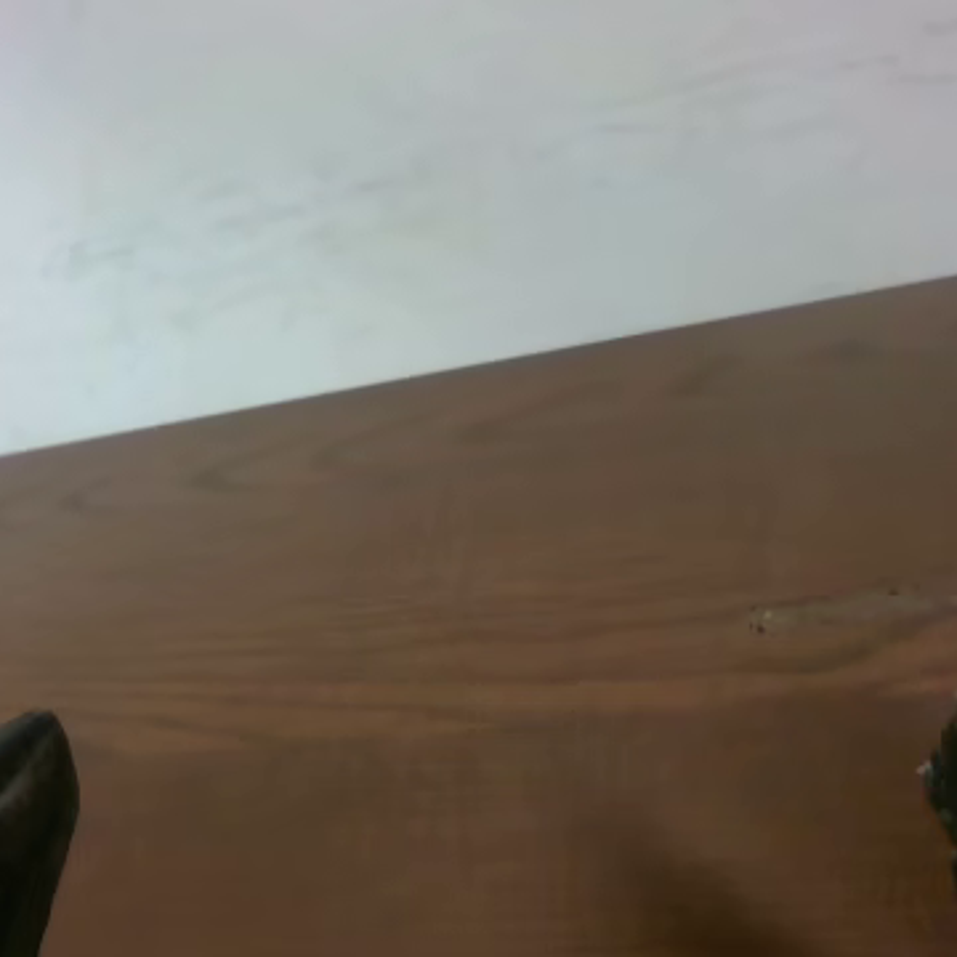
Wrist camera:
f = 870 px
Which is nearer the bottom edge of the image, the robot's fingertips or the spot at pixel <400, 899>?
the spot at pixel <400, 899>

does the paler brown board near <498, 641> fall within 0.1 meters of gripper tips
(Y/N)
N

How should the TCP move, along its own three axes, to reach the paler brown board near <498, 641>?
right 0.003 meters, down 0.149 meters and forward 0.238 meters

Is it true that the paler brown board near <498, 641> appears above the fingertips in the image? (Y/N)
Y

